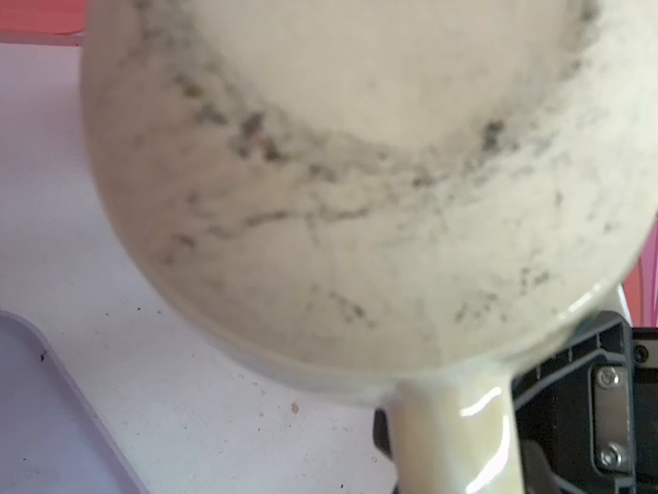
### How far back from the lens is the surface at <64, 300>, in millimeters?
383

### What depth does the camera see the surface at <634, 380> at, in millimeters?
148

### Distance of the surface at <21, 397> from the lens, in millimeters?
338

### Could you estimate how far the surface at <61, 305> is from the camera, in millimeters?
381

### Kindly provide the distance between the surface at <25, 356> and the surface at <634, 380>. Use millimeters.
340

